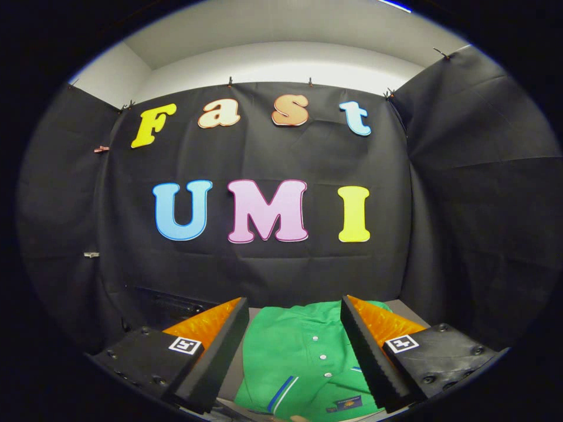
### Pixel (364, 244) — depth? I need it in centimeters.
86.5 cm.

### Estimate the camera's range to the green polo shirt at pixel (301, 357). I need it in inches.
7.3 in.

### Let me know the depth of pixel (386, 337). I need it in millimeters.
66 mm.

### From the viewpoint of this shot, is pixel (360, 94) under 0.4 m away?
Nope.

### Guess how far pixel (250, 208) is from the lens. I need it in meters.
0.856 m.

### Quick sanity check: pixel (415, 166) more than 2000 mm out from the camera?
Nope.

